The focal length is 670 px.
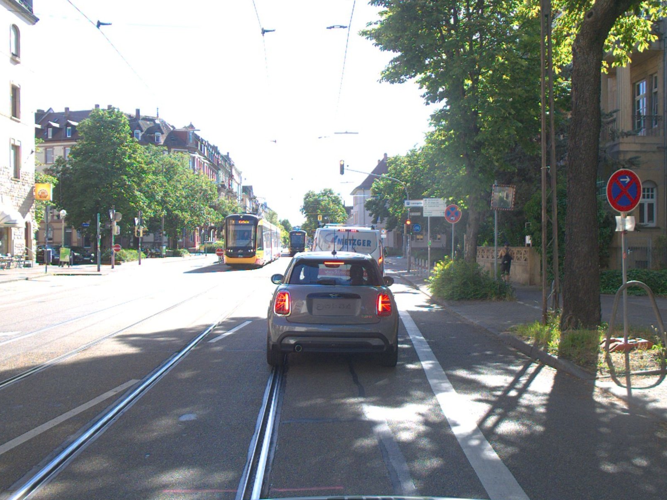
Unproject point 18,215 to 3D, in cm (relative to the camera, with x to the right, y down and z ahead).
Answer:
(-1820, -193, 3925)

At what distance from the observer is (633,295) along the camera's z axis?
19699 millimetres

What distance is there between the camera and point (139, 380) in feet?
25.5

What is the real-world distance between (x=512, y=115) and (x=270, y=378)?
15.7m

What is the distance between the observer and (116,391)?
23.5 feet

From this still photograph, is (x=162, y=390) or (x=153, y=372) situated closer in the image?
(x=162, y=390)

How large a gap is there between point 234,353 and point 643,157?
22.8 m

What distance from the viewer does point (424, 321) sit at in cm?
1441

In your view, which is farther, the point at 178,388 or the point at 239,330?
the point at 239,330

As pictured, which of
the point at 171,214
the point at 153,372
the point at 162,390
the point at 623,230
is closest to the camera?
the point at 162,390

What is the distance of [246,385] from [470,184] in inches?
559

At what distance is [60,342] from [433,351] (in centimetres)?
592

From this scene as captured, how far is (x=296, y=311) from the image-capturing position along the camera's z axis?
836 centimetres

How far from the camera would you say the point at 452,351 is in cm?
1027

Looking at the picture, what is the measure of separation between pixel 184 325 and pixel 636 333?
26.4 ft

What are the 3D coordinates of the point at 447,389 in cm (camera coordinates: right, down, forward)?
(125, 147, 742)

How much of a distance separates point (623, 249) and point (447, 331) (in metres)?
16.9

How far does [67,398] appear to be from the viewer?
682 cm

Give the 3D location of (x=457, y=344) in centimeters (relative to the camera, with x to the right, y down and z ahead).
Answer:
(208, 150, 1119)

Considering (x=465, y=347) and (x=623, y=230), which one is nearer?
(x=465, y=347)

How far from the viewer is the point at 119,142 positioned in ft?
199

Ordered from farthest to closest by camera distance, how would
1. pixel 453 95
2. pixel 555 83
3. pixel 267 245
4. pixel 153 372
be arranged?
pixel 267 245 → pixel 453 95 → pixel 555 83 → pixel 153 372

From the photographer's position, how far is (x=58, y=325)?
13109mm
